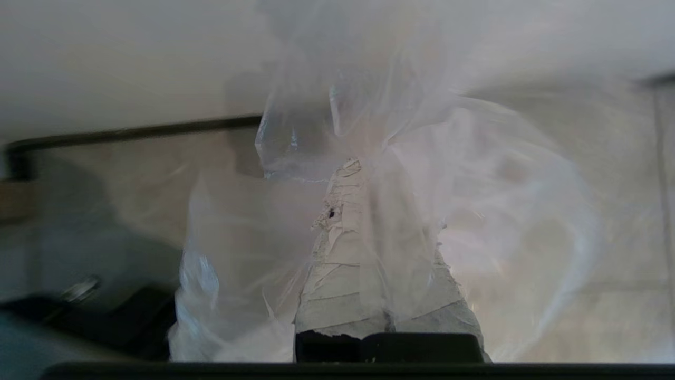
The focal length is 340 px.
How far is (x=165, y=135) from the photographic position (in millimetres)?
675

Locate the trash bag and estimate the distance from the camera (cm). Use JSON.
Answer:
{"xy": [474, 211], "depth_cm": 59.5}

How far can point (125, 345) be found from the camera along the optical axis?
43.6 centimetres

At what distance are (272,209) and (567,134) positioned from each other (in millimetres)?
575

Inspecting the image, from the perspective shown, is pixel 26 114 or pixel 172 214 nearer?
pixel 26 114

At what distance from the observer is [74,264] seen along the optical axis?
2.235 feet

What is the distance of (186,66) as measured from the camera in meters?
0.39

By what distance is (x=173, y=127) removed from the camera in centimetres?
65.9

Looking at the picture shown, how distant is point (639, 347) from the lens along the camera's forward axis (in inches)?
24.65

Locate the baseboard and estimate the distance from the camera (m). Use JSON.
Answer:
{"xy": [132, 132], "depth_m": 0.665}

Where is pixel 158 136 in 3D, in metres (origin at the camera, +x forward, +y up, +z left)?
(0.675, 0.108, 0.356)

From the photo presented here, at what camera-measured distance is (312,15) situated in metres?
0.30

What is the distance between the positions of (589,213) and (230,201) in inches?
26.86

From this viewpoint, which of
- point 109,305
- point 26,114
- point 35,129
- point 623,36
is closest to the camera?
point 623,36

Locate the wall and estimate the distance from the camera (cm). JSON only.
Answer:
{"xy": [132, 64], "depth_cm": 37.1}

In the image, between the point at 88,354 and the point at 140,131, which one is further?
the point at 140,131

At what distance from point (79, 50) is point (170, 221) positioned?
15.86 inches

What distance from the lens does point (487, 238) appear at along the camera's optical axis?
2.090 ft

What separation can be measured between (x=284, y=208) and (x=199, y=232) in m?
0.17

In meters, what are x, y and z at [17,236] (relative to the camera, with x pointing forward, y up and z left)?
(0.687, -0.090, 0.649)
